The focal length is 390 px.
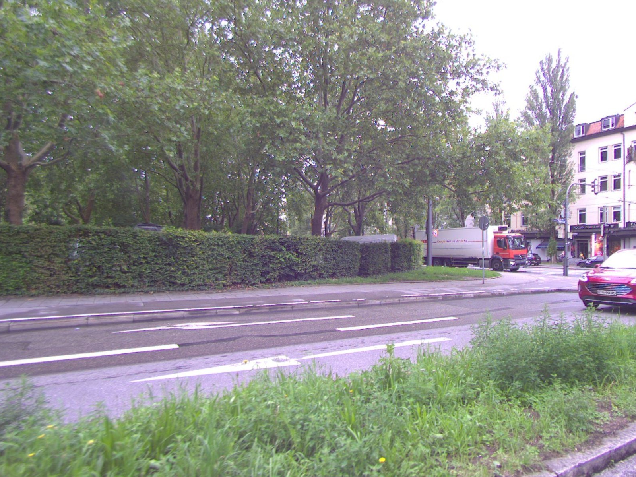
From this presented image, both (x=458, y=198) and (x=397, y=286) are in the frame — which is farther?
(x=458, y=198)

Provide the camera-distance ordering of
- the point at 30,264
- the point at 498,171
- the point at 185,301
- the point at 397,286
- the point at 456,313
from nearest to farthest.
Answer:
the point at 456,313
the point at 185,301
the point at 30,264
the point at 397,286
the point at 498,171

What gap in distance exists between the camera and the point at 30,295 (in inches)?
406

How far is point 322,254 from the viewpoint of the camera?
1636cm

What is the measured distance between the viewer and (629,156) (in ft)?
163

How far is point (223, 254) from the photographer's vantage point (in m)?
13.3

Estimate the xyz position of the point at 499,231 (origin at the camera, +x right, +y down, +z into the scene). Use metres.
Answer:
(14.75, -0.50, 31.03)

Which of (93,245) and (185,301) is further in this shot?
(93,245)

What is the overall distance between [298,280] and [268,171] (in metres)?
4.32

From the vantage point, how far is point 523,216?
185 ft

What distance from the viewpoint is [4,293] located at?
407 inches

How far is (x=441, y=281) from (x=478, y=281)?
170cm

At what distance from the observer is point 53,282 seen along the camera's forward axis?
11069mm

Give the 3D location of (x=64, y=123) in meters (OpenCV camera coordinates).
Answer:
(-6.95, -3.04, 11.24)

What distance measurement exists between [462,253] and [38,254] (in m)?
31.0

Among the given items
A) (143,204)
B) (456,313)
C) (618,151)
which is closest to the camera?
(456,313)

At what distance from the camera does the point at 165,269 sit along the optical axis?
1224cm

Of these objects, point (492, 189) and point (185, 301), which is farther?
point (492, 189)

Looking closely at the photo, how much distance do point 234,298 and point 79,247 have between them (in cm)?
456

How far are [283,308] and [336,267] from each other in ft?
22.0

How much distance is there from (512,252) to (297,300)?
2575 cm

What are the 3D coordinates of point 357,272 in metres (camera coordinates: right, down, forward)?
(1.93, 1.60, 18.83)

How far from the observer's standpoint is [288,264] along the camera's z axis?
14.9m
